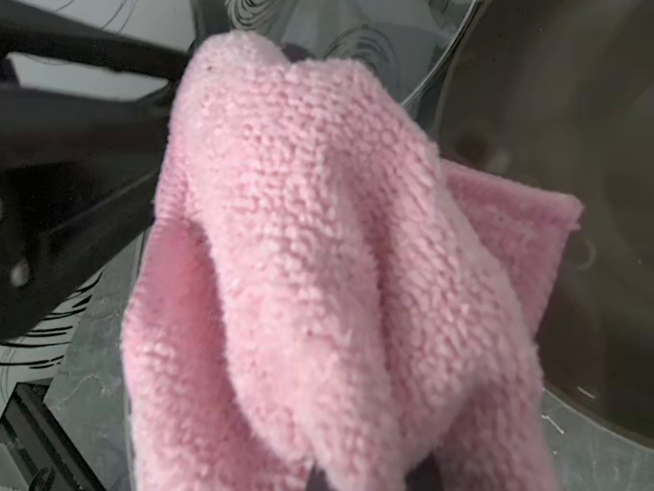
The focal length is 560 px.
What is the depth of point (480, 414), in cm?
8.3
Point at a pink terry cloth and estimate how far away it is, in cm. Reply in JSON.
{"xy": [346, 282], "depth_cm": 8.3}
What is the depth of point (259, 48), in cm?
11.0
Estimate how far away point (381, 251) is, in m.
0.09
